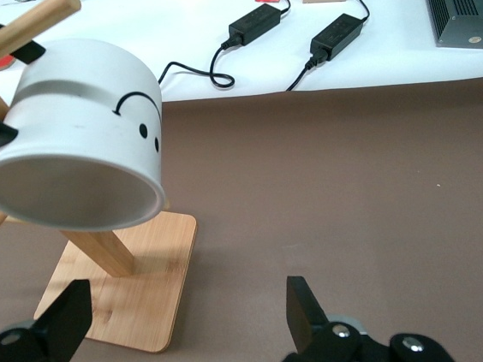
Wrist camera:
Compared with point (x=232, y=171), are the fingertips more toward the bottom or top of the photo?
The fingertips are closer to the bottom edge than point (x=232, y=171).
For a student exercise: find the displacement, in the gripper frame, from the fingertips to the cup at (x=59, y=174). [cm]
8 cm left, 5 cm up and 3 cm forward, relative to the hand.
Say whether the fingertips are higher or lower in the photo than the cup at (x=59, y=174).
The fingertips are lower in the photo.
